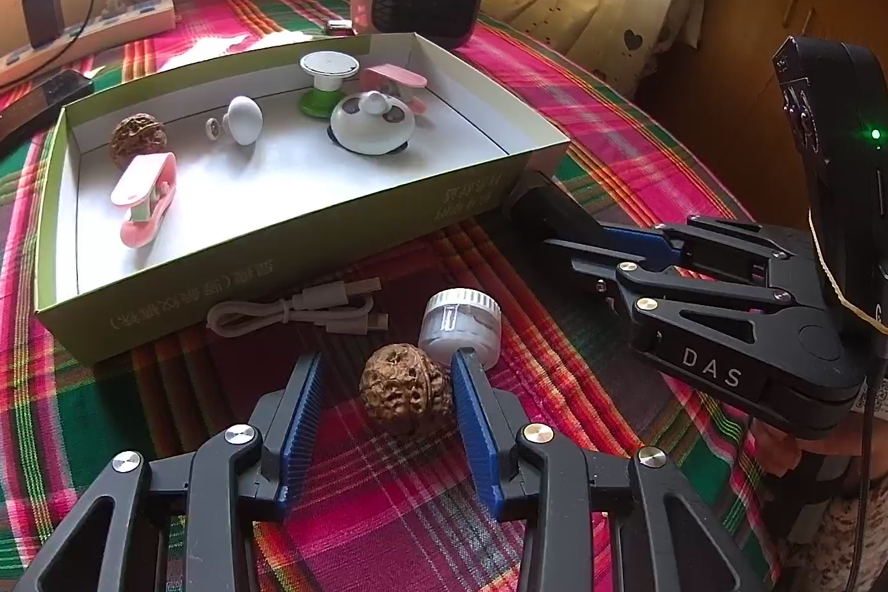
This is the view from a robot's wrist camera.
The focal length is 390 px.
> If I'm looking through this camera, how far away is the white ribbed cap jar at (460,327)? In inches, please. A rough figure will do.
It's 5 inches away.
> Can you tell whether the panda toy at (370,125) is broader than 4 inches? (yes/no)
no
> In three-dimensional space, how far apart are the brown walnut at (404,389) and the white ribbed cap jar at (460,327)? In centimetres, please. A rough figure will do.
I'd say 3 centimetres.
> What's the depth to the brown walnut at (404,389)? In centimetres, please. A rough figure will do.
It's 11 centimetres away.
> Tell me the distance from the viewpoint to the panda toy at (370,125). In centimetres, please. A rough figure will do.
Approximately 19 centimetres.
